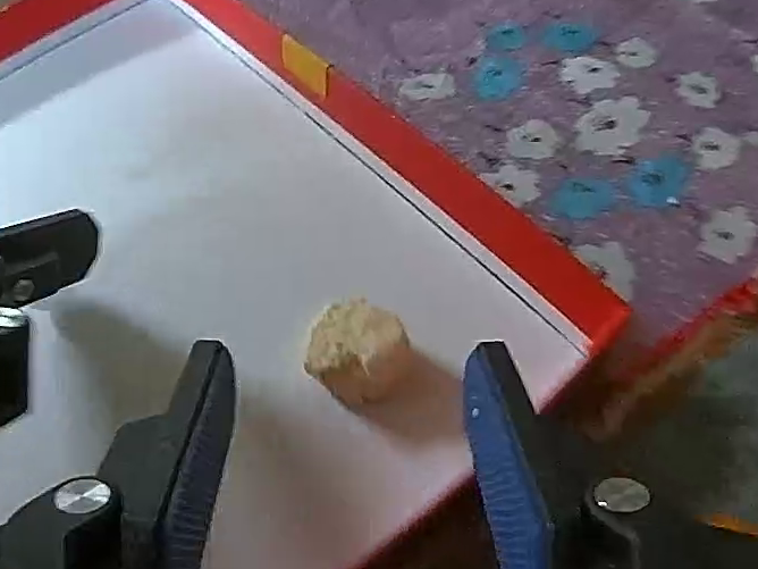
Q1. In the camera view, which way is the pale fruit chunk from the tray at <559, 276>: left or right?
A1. left

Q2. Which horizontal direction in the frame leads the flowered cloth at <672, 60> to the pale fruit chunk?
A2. left

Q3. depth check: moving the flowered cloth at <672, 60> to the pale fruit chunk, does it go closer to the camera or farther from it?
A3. closer

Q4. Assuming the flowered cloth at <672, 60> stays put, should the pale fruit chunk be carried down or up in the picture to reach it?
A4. up

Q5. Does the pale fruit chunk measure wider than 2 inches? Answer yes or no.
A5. No

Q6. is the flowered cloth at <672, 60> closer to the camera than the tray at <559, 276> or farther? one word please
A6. farther

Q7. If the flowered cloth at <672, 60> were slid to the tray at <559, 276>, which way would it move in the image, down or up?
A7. down

